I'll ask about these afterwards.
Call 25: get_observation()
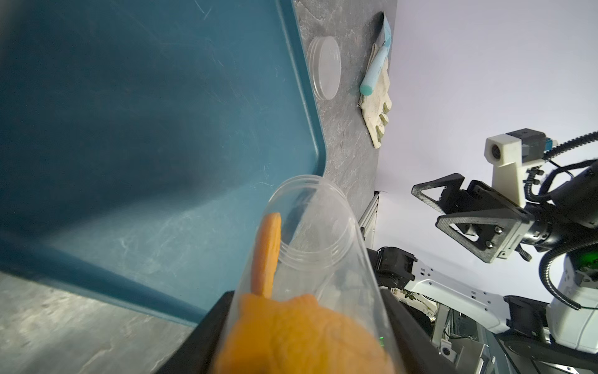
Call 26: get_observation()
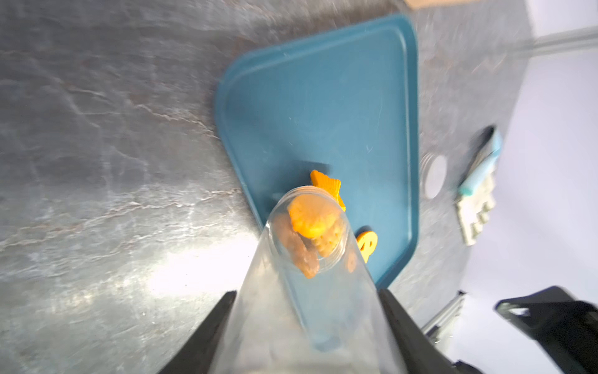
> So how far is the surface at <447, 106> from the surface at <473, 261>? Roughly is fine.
24 inches
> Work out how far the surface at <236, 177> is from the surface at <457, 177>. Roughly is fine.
17 inches
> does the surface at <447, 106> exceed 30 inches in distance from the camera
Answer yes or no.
no
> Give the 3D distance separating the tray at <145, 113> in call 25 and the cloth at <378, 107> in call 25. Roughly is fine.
20 inches
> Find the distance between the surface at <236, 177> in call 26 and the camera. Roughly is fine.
6 inches
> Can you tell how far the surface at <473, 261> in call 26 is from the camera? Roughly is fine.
27 inches
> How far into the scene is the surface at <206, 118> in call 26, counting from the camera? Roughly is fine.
5 inches
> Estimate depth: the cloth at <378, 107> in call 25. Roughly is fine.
20 inches
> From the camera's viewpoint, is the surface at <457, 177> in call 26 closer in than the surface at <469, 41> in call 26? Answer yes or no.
no
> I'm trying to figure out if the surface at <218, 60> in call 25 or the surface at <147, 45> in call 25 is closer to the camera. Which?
the surface at <147, 45> in call 25
